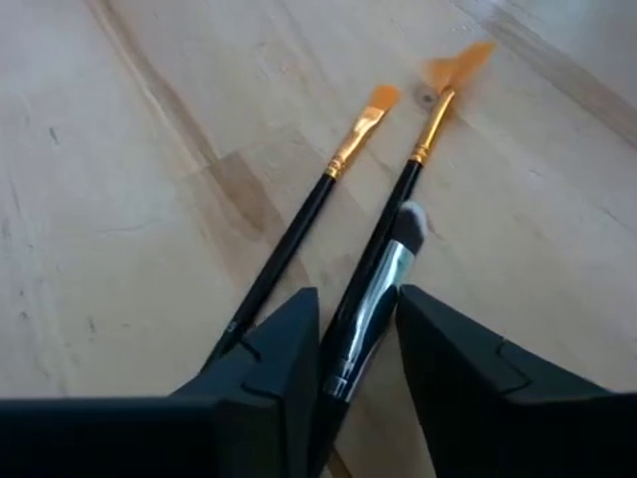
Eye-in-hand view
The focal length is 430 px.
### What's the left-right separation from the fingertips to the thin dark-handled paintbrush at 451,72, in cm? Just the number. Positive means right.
+3.1

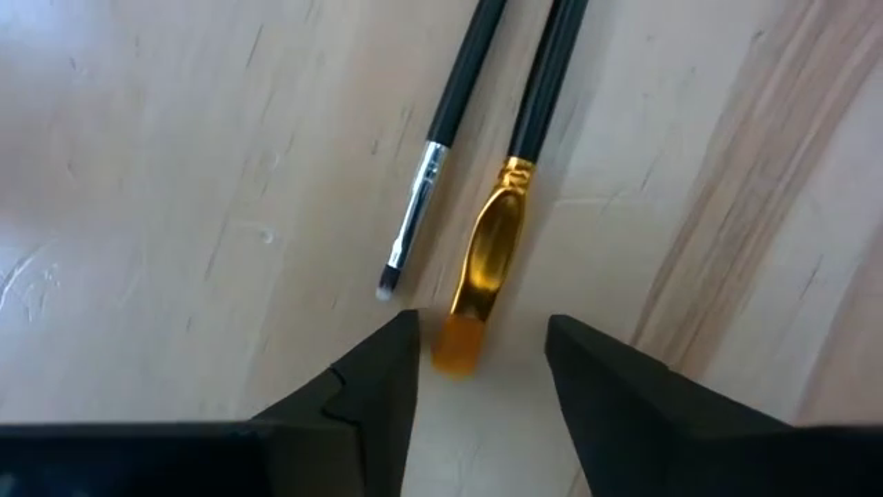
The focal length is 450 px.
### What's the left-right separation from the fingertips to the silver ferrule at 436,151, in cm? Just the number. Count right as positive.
-1.2

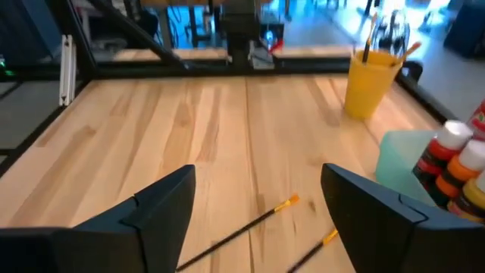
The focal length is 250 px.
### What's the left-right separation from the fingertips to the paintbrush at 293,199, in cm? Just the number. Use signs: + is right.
+5.9

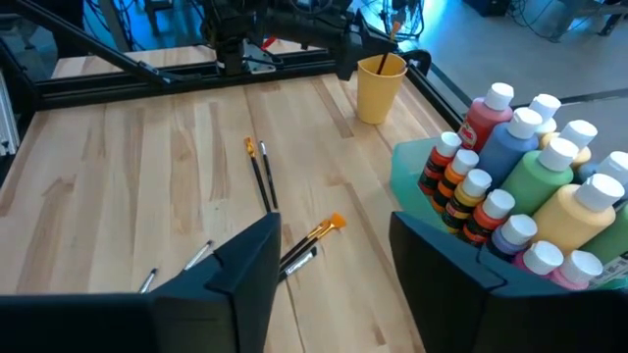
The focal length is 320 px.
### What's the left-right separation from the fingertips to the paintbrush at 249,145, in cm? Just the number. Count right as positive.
-11.4

